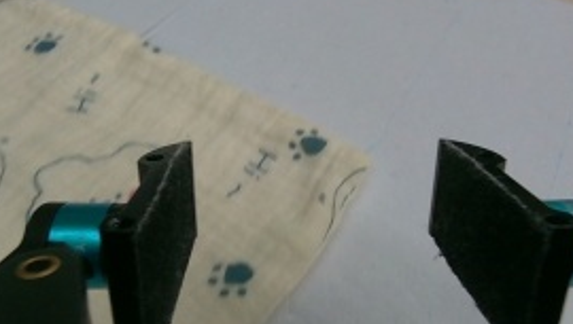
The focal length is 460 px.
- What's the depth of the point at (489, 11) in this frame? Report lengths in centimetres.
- 27.1 centimeters
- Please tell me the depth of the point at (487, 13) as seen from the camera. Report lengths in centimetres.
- 27.0 centimeters
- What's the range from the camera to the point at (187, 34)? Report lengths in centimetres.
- 24.2 centimeters
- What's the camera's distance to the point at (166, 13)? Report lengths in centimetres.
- 25.2 centimeters
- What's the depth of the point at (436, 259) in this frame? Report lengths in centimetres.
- 17.3 centimeters
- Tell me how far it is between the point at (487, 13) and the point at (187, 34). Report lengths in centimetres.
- 17.1 centimeters
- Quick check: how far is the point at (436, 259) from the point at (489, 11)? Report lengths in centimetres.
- 17.0 centimeters
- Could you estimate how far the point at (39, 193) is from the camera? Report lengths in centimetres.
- 17.7 centimeters
